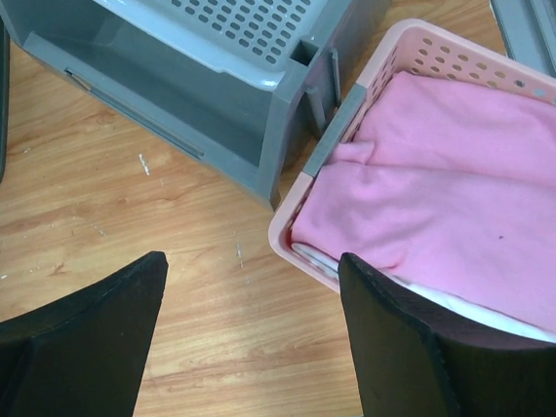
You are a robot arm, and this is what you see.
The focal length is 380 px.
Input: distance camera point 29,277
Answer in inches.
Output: 16.9 in
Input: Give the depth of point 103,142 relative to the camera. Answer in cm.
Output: 42.2 cm
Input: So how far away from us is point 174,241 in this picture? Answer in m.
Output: 0.400 m
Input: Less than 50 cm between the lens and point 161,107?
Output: yes
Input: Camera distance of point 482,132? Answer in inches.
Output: 11.7 in
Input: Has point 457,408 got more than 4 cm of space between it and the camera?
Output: yes
